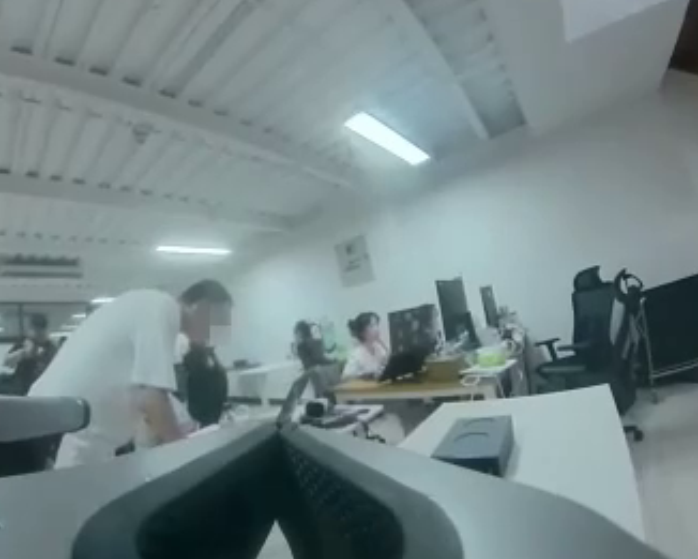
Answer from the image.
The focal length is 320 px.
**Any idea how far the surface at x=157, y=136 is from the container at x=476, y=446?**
332 cm

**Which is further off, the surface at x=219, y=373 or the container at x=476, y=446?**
The surface at x=219, y=373

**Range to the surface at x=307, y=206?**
530 cm

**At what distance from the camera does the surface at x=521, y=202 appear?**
366 cm

